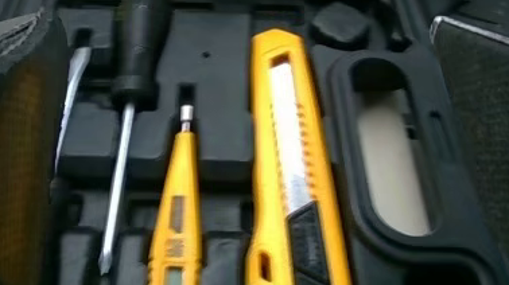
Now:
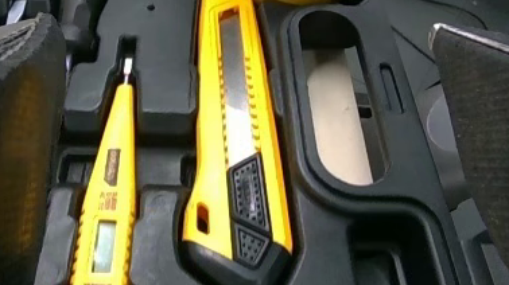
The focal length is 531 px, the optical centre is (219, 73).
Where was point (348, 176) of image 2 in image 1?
[402, 226]
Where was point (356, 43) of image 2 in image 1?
[405, 89]
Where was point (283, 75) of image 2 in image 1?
[336, 123]
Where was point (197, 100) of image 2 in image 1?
[253, 147]
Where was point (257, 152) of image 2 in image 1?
[314, 200]
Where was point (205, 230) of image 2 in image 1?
[268, 278]
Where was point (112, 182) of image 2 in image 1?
[177, 229]
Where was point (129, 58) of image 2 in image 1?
[188, 105]
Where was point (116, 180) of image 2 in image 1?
[181, 227]
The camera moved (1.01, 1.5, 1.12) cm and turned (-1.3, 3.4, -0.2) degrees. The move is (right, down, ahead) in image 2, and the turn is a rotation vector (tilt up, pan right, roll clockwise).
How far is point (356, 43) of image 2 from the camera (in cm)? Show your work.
Match in image 1: (405, 89)
Lens distortion: small
Without the rotation = (405, 89) rotated by (1.3, -3.4, 0.2) degrees = (370, 77)
Disparity in y = 77 - 43 = 34 px
Pixels from centre = 77 - 73 = 4 px
Depth = (focal length × move down - pixels from centre × move ahead) / disparity = (531 × 1.5 - 4 × 1.12) / 34 = (796.5 - 4.48) / 34 = 792.02 / 34 = 23.3 cm
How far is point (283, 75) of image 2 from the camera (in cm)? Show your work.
Match in image 1: (336, 123)
Lens distortion: small
Without the rotation = (336, 123) rotated by (1.3, -3.4, 0.2) degrees = (303, 111)
Disparity in y = 111 - 75 = 36 px
Pixels from centre = 111 - 73 = 38 px
Depth = (focal length × move down - pixels from centre × move ahead) / disparity = (531 × 1.5 - 38 × 1.12) / 36 = (796.5 - 42.56) / 36 = 753.94 / 36 = 20.9 cm
